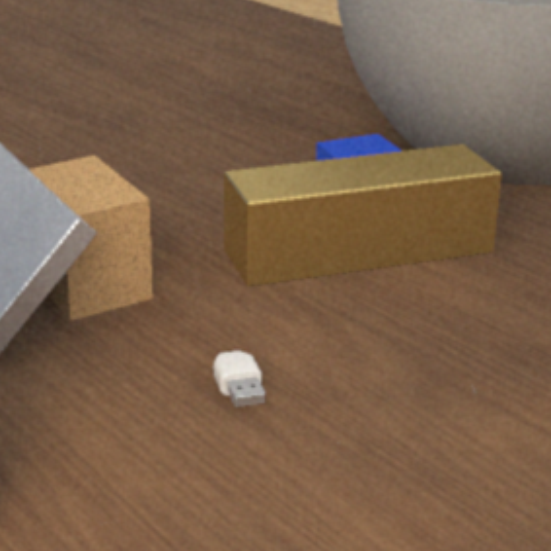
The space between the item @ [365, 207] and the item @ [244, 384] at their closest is 6.8 centimeters.
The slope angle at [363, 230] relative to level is 90°.
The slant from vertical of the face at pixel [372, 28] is 7°.
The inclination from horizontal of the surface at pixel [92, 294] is 90°.
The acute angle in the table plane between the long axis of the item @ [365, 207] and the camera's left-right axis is 18°.
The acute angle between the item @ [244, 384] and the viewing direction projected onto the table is 18°.
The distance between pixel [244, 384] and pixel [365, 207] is 12.3 centimeters.
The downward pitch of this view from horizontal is 28°.
